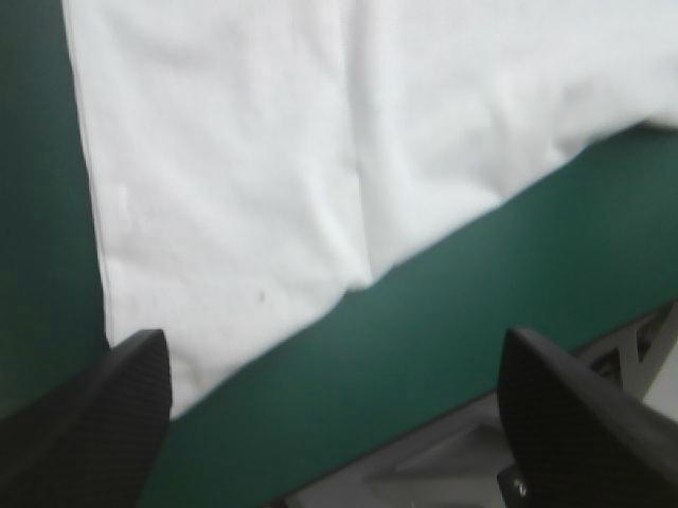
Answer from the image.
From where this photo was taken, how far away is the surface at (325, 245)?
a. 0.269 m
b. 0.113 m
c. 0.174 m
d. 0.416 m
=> a
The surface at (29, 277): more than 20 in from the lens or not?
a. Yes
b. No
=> b
